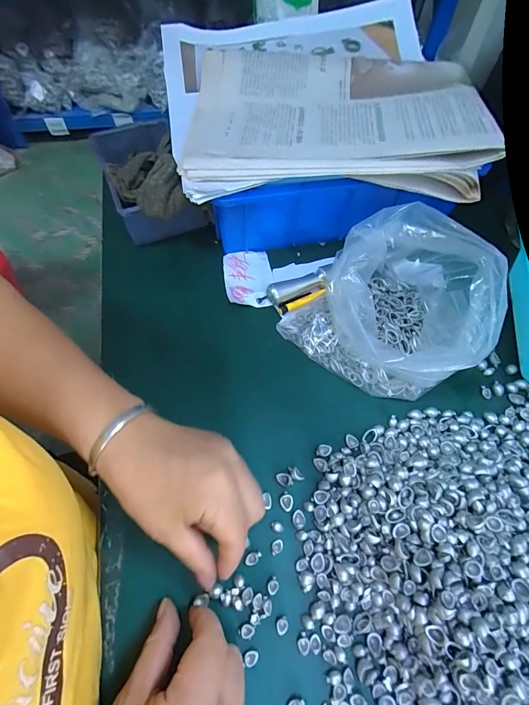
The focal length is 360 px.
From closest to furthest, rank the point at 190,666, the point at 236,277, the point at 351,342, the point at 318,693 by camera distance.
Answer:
the point at 190,666
the point at 318,693
the point at 351,342
the point at 236,277

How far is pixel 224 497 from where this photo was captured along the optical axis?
0.208 metres

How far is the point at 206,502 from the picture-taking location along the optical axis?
20.7cm

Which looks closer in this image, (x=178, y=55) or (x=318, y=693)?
(x=318, y=693)

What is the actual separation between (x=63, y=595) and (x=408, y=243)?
0.359m

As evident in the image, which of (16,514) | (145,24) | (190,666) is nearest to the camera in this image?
(16,514)

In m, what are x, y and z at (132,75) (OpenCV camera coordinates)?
(-0.596, -1.249, 1.624)

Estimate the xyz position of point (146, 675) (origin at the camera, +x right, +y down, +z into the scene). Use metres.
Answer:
(-0.066, 0.181, 0.201)

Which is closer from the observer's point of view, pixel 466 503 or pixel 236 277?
pixel 466 503

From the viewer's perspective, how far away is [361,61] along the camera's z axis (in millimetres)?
391

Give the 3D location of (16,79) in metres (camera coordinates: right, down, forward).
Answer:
(-1.211, -1.333, 1.759)

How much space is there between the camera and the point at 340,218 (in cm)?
39.4

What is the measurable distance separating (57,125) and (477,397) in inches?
89.73

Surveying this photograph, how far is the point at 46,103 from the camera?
70.02 inches

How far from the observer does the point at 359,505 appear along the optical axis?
269 mm

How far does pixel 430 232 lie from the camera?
320 millimetres

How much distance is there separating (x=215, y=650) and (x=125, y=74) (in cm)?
208.9

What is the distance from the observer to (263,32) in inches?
16.75

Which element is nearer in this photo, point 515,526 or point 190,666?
point 190,666

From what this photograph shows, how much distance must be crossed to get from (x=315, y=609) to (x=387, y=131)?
0.394m

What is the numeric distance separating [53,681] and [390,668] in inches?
7.97

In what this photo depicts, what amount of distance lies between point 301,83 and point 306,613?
0.487m

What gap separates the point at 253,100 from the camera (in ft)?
1.226
